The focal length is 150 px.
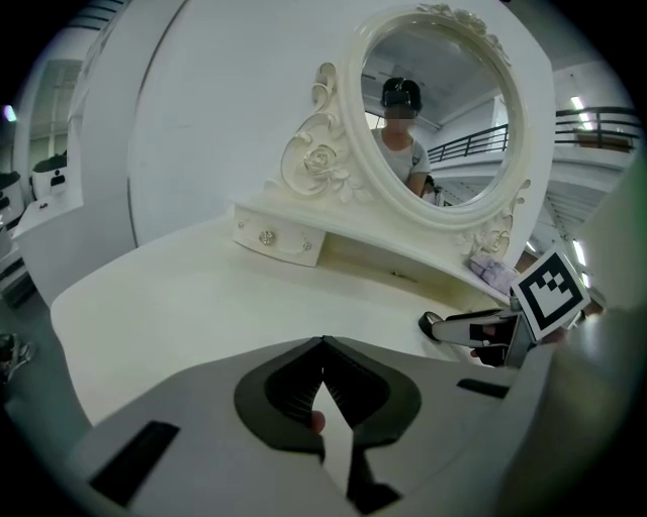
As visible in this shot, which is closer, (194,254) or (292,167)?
(194,254)

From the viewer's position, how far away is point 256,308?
167mm

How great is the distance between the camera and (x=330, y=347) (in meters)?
0.09

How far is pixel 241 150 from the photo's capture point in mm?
307

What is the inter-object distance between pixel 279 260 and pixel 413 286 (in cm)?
31.3

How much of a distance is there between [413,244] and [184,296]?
0.44 meters

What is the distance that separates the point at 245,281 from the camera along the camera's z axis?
0.649 ft

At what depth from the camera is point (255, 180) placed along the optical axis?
0.33 m

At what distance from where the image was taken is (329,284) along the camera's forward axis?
248 mm

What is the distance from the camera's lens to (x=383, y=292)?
274mm

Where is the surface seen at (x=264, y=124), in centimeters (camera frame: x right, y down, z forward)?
(-13.4, -31.7, 27.5)

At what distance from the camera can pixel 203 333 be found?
11.9 cm

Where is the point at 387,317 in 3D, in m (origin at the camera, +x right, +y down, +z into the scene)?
(0.100, 0.088, 0.215)

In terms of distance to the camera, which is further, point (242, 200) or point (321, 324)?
point (242, 200)

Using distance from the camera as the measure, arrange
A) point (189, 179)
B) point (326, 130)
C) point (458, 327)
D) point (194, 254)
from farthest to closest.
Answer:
1. point (189, 179)
2. point (326, 130)
3. point (194, 254)
4. point (458, 327)

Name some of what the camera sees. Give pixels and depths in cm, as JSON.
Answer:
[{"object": "closed drawer", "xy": [279, 239], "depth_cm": 24.5}]

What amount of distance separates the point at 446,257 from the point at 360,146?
339mm

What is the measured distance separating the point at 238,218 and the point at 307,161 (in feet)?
0.58
